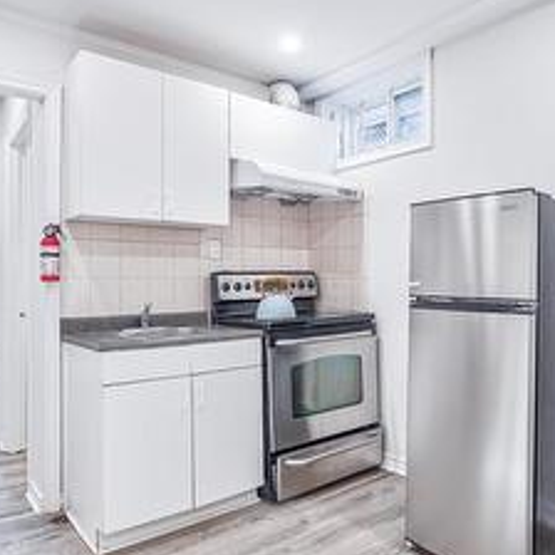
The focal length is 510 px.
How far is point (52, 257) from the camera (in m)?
2.529
